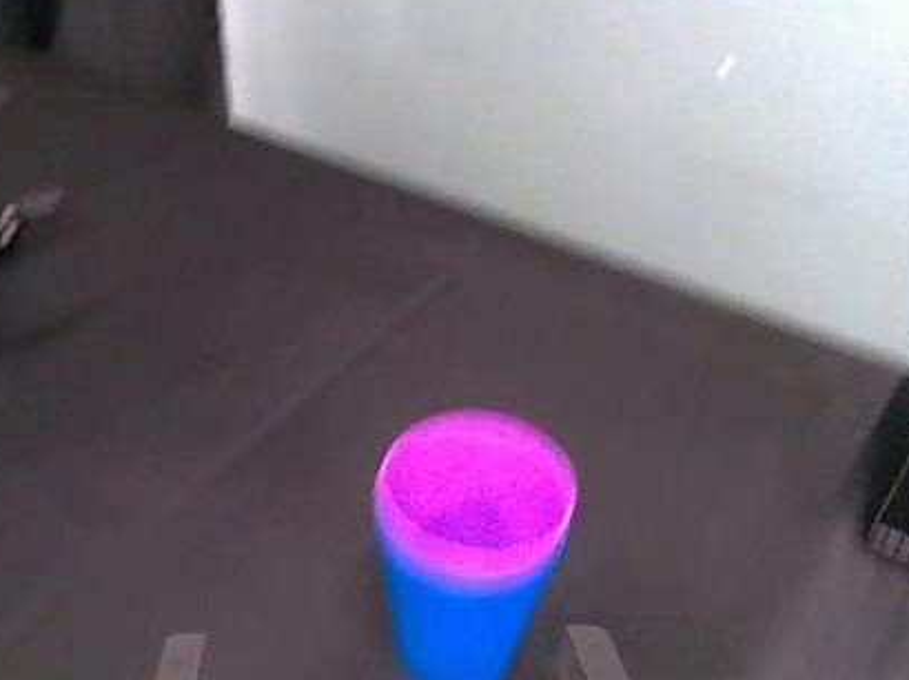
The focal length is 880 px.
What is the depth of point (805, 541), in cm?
38.6
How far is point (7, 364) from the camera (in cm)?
48.9
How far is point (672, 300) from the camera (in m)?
0.528
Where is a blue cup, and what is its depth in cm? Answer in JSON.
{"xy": [477, 486], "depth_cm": 32.0}
